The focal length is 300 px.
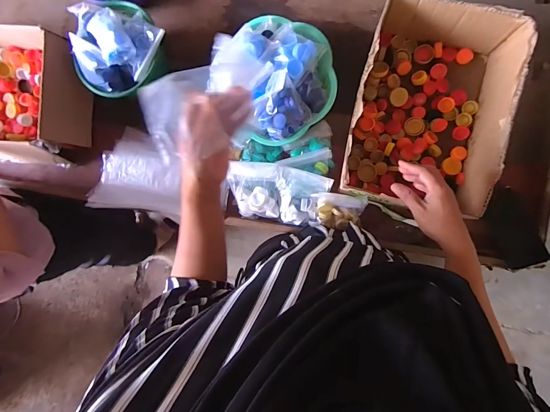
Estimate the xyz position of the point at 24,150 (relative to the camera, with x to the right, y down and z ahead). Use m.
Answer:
(-0.539, -0.118, 0.648)

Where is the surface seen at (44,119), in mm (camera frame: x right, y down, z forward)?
(-502, -188, 655)

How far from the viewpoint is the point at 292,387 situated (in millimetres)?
205

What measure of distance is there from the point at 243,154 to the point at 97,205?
37.9 centimetres

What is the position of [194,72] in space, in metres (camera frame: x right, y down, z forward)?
(-0.104, -0.172, 0.385)

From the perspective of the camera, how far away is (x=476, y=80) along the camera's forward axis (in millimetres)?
632

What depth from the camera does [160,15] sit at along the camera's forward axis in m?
0.707

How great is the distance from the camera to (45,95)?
648mm

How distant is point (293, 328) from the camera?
243mm

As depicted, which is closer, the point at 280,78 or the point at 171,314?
the point at 171,314

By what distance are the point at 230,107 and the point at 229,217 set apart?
13.08 inches

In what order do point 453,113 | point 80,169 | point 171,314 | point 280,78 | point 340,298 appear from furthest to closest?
point 80,169 → point 453,113 → point 280,78 → point 171,314 → point 340,298

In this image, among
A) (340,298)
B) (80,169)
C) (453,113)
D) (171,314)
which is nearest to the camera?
(340,298)

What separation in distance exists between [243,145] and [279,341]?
0.497 meters

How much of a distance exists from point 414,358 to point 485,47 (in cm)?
65.0

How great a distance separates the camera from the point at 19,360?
161.0 cm

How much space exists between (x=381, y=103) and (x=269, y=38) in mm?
272

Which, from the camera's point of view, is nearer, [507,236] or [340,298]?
[340,298]

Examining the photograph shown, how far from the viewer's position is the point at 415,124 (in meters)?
0.639

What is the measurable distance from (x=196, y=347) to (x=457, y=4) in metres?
0.689

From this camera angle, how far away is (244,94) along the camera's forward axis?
0.388 metres

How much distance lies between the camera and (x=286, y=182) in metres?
0.632
